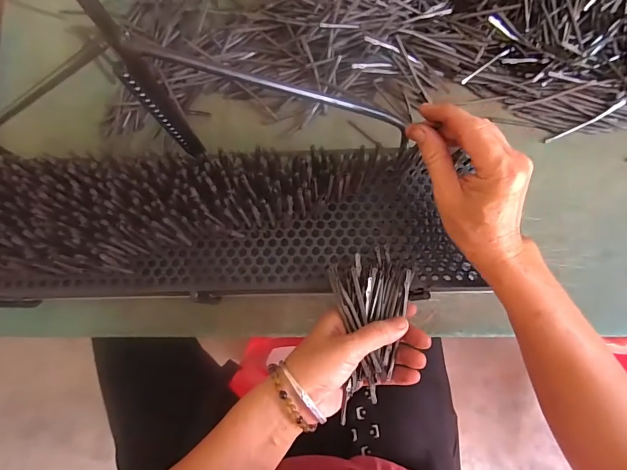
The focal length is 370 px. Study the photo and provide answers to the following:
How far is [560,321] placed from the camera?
28.2 cm

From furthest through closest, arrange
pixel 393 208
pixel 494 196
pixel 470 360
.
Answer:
pixel 470 360 > pixel 393 208 > pixel 494 196

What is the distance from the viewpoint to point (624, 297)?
0.429 m

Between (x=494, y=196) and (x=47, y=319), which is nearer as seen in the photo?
(x=494, y=196)

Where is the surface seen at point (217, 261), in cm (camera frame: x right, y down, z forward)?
(-9.2, 2.6, 35.9)

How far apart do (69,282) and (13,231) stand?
0.065 m

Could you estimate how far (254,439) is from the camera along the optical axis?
0.287m

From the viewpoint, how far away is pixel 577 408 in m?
0.282

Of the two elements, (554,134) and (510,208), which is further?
(554,134)

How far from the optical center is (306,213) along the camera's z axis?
0.368 meters

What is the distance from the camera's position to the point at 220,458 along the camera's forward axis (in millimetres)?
287

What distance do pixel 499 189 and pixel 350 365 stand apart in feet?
0.560

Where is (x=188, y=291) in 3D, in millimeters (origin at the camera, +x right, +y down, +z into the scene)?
(-119, 54, 355)

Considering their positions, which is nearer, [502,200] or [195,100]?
[502,200]

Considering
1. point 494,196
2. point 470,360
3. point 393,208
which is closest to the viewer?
point 494,196

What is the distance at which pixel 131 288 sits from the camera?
358 mm

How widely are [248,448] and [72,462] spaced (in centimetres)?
100.5

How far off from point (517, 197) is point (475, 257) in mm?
55

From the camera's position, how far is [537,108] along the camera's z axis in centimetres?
46.1

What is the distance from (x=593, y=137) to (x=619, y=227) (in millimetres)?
111

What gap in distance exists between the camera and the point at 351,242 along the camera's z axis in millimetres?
360

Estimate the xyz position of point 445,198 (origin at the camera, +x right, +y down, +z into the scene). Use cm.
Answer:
(10.1, -2.8, 28.9)

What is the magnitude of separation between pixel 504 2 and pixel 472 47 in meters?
0.072
